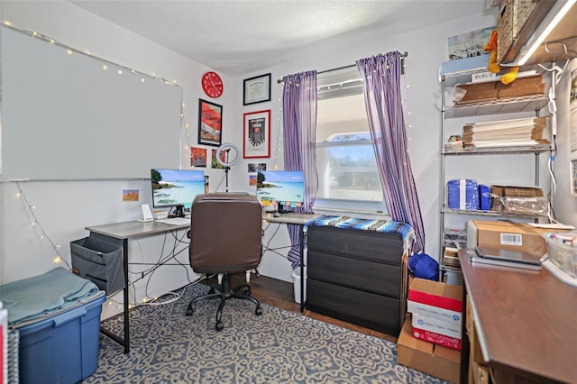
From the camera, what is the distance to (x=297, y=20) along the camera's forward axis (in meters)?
2.35

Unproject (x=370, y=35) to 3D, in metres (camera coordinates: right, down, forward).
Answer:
(0.78, -1.49, 2.60)

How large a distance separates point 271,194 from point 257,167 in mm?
679

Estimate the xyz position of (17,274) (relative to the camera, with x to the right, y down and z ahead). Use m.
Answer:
(-1.87, 0.57, 1.89)

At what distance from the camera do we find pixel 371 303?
218 centimetres

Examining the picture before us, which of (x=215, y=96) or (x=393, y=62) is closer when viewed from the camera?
(x=393, y=62)

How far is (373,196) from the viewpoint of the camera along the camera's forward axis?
272cm

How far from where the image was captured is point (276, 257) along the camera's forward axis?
131 inches

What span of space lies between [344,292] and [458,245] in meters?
0.97

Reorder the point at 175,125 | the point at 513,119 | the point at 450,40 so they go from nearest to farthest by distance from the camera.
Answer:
the point at 513,119, the point at 450,40, the point at 175,125

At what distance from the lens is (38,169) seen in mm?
1971

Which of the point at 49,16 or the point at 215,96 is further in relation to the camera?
the point at 215,96

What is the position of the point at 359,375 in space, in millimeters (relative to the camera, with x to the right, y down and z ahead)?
(438, 1136, 1691)

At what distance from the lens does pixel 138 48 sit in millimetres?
2580

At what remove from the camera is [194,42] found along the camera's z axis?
8.98ft

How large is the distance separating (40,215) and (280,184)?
1.97m

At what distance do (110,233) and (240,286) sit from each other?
1224 millimetres

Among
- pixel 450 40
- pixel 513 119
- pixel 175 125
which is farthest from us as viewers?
pixel 175 125

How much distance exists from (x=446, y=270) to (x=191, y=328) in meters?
2.08

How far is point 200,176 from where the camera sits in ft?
9.42

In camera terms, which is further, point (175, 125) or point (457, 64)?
point (175, 125)

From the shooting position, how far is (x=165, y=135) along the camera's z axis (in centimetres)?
285

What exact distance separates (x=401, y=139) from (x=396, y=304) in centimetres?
138
